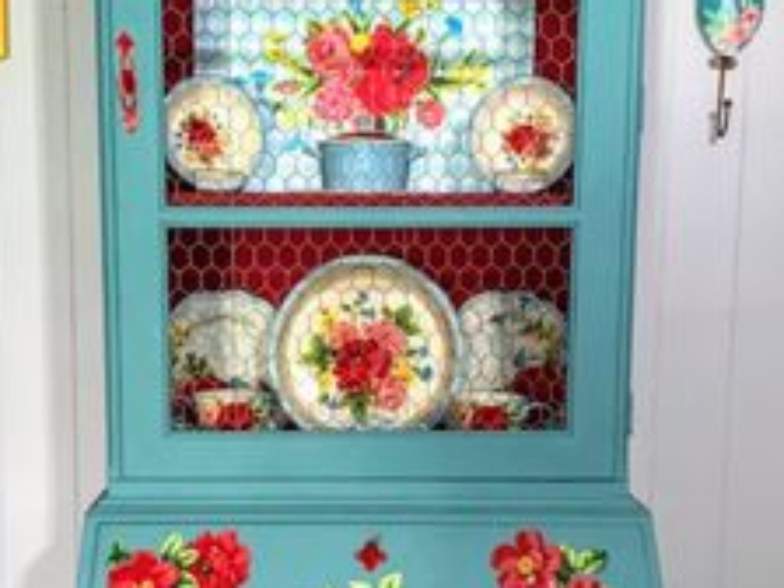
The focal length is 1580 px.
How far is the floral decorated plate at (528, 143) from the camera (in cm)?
199.8
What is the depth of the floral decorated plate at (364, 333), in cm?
201.0
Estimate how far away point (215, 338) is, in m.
2.037
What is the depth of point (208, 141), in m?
1.992
